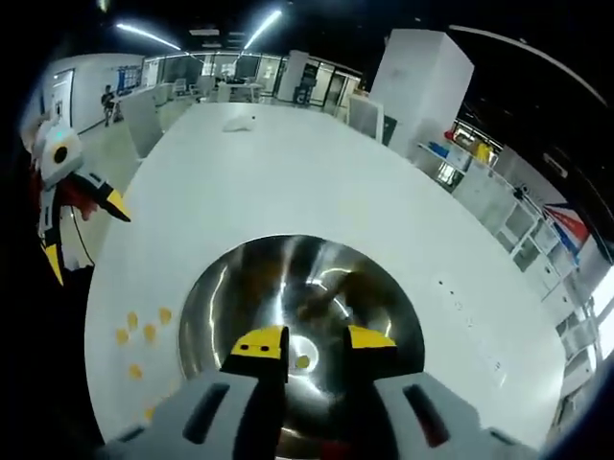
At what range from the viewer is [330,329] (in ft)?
0.58

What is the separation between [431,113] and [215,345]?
324.6 centimetres

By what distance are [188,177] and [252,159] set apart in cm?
19.1

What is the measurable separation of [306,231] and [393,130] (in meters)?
2.82

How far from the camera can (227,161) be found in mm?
476

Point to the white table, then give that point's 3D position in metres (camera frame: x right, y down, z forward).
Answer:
(288,182), at (-0.067, -0.113, 0.462)

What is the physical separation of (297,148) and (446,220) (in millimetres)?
564

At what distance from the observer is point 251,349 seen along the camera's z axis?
3.06 inches

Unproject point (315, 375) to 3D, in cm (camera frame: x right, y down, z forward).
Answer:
(-0.2, 12.7, 14.5)

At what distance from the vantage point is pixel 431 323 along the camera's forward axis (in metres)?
0.26

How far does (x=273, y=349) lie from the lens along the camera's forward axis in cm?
7.9

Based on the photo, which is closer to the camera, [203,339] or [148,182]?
[203,339]

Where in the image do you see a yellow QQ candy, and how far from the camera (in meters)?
(303, 361), 0.160 meters

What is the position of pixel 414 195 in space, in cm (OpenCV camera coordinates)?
(33.5, -12.0, 63.0)

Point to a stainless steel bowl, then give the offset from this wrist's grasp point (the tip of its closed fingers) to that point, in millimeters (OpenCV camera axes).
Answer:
(230, 307), offset (-82, 7, 19)

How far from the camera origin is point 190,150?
19.00 inches

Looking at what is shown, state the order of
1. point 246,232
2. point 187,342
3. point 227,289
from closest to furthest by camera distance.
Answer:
point 187,342 → point 227,289 → point 246,232

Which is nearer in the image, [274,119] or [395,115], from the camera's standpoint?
[274,119]

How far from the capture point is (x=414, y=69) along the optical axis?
191.7cm

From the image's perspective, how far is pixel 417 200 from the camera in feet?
1.99
